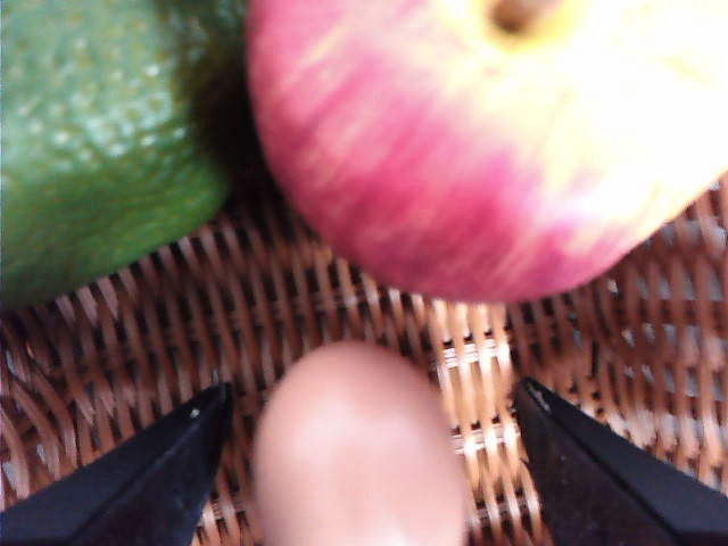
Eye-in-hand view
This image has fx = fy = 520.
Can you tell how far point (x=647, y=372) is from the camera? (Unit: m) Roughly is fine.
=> 0.12
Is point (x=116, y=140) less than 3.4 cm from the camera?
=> no
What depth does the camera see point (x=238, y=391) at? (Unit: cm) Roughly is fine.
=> 13
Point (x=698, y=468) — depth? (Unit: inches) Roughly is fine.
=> 4
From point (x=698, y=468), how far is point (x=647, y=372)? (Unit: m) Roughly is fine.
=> 0.02
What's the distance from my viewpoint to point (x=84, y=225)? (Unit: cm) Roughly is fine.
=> 8
